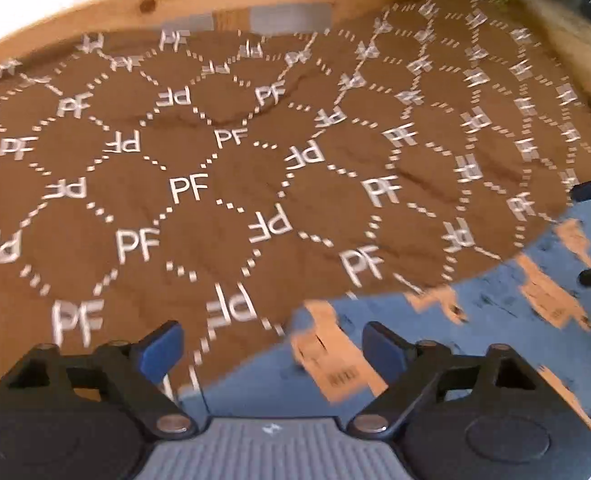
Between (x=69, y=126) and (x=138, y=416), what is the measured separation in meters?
0.27

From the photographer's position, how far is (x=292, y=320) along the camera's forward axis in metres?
0.20

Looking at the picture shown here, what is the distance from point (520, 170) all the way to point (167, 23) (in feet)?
1.44

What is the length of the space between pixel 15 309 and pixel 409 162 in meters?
0.32

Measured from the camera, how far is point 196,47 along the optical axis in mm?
330

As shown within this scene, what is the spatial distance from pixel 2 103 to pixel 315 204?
1.001 feet

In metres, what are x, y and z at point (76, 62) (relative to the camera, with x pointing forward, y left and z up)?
(0.265, 0.229, 0.192)

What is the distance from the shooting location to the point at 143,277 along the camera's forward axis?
7.52 inches

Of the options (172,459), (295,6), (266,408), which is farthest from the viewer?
(295,6)

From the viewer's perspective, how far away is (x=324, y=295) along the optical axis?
21.3 cm

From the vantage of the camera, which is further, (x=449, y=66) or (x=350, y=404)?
(x=449, y=66)

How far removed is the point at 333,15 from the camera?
431mm

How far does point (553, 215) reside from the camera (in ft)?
0.92

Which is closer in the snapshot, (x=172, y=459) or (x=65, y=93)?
(x=172, y=459)

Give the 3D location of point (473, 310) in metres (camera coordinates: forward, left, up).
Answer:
(0.214, -0.129, -0.050)

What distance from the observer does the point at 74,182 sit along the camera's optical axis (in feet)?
0.66

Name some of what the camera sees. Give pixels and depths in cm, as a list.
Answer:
- brown cloth (179, 184): 24.7 cm

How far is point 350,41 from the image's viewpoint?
386 mm
